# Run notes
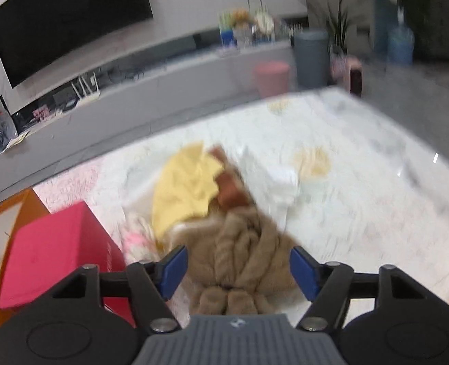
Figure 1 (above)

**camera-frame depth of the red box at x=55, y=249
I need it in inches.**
About 8.4 in

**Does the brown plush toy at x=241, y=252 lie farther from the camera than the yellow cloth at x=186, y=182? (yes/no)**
No

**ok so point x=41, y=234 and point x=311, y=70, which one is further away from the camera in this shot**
Point x=311, y=70

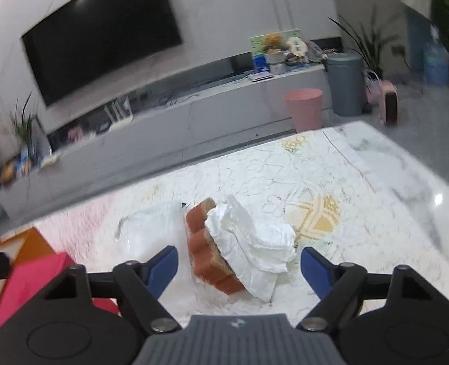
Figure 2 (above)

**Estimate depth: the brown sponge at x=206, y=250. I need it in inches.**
About 9.9 in

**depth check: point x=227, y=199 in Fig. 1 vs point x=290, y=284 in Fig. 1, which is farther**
Point x=227, y=199 in Fig. 1

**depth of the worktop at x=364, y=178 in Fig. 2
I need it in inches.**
About 14.3 in

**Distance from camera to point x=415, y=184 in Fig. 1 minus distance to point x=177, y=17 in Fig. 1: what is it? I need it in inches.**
About -45.2 in

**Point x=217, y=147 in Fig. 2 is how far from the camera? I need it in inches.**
About 60.8 in

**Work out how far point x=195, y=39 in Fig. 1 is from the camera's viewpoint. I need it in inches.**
About 63.7 in

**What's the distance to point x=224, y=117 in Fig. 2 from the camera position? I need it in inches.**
About 63.0 in

